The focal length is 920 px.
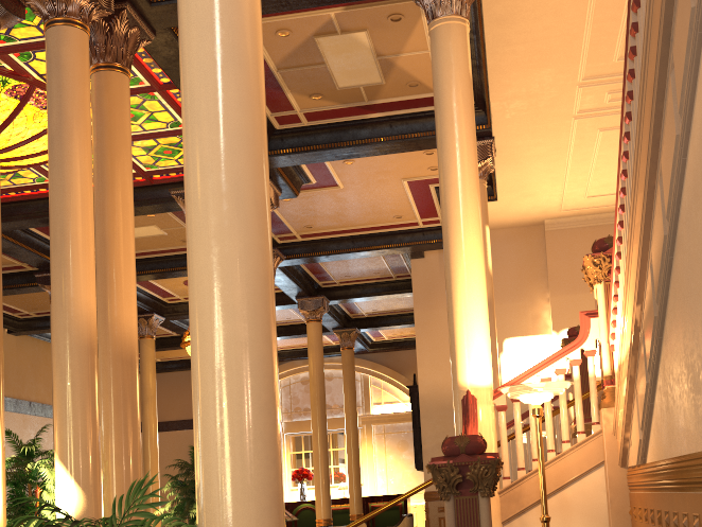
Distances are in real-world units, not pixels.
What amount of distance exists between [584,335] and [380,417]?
70.3ft

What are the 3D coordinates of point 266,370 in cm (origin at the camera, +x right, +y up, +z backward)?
(-33, -43, -371)

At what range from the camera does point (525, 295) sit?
17.7 meters

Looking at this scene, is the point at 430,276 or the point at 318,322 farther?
the point at 318,322

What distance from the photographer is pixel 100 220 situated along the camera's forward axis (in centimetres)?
865

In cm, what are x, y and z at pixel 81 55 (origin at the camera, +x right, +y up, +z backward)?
(-226, 169, -822)

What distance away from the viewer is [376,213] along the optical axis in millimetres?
16410

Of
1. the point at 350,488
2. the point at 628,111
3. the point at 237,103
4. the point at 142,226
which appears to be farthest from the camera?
the point at 350,488

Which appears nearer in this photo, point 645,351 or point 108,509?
point 645,351

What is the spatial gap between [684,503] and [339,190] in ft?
35.6

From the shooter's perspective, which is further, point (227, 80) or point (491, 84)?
point (491, 84)

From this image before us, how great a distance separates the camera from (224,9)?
13.2 feet

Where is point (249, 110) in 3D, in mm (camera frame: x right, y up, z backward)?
(-418, 610, -3958)

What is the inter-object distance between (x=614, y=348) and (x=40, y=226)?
10.5m

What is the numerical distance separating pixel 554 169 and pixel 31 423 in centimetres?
1489

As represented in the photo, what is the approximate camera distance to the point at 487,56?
11.3 m

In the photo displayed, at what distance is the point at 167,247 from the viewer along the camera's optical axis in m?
17.6

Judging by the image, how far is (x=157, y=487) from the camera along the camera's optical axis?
2067 centimetres

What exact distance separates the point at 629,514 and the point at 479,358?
179 centimetres

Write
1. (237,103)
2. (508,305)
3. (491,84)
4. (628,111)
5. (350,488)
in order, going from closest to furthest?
(237,103), (628,111), (491,84), (508,305), (350,488)

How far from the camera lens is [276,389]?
3.74 m

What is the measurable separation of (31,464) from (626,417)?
5138mm

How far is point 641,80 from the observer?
501cm
